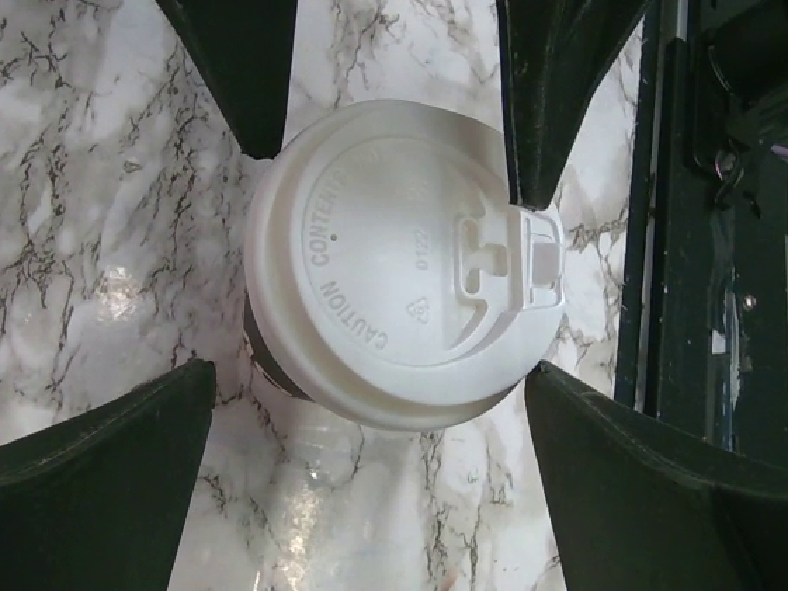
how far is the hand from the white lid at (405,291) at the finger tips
It measures 2.9 cm.
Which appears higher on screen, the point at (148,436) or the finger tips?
The finger tips are higher in the photo.
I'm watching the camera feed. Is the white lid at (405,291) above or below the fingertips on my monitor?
The white lid at (405,291) appears above the fingertips in the 2D image.
